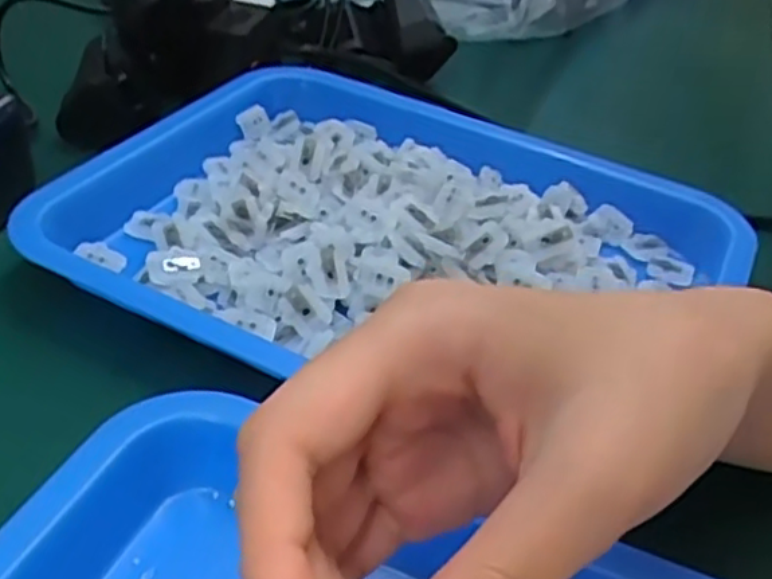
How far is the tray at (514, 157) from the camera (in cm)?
36.7
